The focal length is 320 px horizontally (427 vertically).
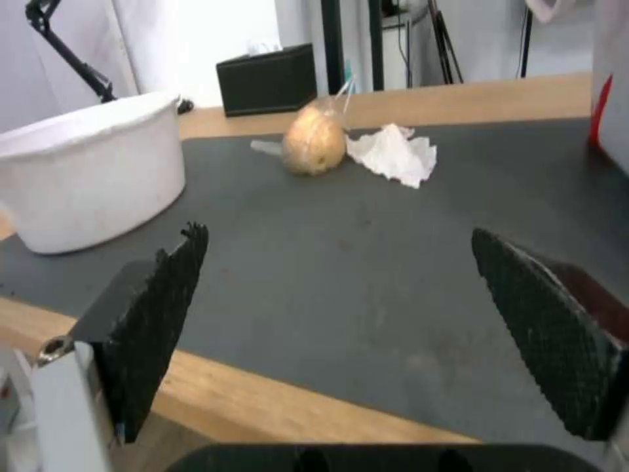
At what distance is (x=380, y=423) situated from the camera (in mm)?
169

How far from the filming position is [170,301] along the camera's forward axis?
0.097 metres

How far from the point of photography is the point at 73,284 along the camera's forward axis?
328 mm

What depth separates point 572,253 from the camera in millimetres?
234

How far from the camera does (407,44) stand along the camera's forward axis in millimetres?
1683

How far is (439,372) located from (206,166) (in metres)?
0.448

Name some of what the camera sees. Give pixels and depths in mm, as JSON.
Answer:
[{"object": "crumpled white napkin", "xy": [393, 154], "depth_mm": 391}, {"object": "white bowl", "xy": [92, 171], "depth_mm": 322}]

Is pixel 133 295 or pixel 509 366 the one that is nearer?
pixel 133 295

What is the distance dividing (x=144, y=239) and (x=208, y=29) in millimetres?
646

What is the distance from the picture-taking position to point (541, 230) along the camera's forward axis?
26.0 cm

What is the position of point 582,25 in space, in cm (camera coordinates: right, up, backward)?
(186.6, 109.8, -221.6)

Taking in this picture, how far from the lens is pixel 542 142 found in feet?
1.254

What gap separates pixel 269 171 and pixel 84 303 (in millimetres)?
255

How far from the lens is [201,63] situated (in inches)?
35.40

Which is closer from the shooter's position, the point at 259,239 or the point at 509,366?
the point at 509,366

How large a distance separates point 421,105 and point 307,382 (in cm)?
51.2

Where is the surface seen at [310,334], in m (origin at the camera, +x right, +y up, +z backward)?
(-0.004, -0.052, -0.224)

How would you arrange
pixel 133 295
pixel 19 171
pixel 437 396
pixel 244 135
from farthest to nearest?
1. pixel 244 135
2. pixel 19 171
3. pixel 437 396
4. pixel 133 295
